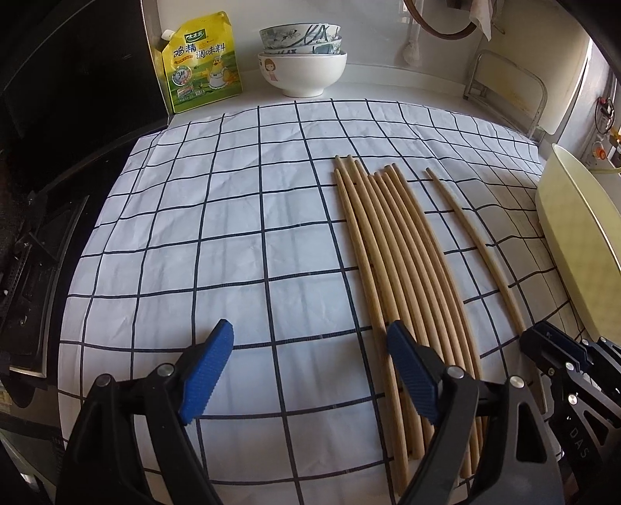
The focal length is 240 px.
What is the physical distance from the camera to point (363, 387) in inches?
4.26

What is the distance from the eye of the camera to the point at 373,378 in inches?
4.34

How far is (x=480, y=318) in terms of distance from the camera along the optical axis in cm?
12.4

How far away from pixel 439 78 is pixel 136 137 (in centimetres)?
63.0

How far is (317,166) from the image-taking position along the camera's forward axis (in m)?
0.198

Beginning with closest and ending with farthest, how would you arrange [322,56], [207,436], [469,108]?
[207,436], [322,56], [469,108]

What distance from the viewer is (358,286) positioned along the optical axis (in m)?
0.139

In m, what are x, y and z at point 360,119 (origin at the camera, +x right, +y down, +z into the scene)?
(0.061, -0.172, 0.248)

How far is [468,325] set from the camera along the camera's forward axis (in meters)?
0.120

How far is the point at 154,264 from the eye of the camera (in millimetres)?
144

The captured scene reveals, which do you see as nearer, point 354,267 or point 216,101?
point 354,267

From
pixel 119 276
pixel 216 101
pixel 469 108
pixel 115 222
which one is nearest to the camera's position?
pixel 119 276

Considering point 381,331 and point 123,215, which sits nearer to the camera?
point 381,331

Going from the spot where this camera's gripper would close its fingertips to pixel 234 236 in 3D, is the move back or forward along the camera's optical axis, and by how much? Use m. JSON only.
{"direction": "forward", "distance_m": 0.027}

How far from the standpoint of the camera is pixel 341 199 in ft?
0.580

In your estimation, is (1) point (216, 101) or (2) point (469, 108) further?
(2) point (469, 108)

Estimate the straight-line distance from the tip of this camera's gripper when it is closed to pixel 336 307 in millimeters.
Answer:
18

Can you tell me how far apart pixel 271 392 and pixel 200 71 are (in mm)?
441

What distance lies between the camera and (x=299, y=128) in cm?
23.5

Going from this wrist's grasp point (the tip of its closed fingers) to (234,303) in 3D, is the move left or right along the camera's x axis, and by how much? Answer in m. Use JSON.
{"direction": "left", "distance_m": 0.044}

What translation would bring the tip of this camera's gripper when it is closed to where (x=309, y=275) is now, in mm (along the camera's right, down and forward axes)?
(0, -26, 12)

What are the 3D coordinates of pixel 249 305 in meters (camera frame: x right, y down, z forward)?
(-0.035, 0.026, 0.132)

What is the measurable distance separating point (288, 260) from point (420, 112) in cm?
28.8

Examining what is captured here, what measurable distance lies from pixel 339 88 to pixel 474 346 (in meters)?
0.423

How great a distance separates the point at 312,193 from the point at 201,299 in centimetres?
11.2

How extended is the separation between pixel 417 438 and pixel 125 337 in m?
0.182

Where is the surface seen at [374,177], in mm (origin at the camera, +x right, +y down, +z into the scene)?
(56, -71, 190)
